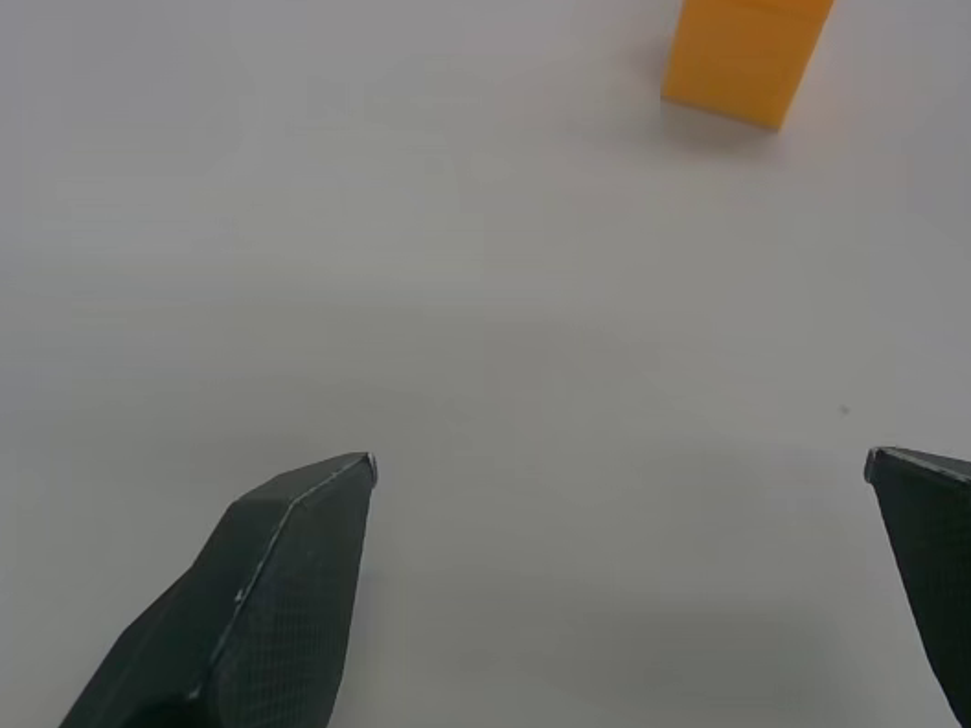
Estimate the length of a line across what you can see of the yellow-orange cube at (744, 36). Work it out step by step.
Real span ≈ 2.9 cm
Opposite edges: (679, 18), (811, 56)
Span in pixels = √((811 − 679)² + (56 − 18)²) = 137 px
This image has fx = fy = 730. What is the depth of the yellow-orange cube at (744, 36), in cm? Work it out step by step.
Distance = focal length × real span / span in pixels = 730 × 2.9 / 137 = 15.5 cm
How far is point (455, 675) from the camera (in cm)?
9.3
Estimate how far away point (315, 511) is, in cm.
7.8
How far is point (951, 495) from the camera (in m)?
0.08
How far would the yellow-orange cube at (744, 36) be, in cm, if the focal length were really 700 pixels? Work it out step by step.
Distance = focal length × real span / span in pixels = 700 × 2.9 / 137 = 14.8 cm
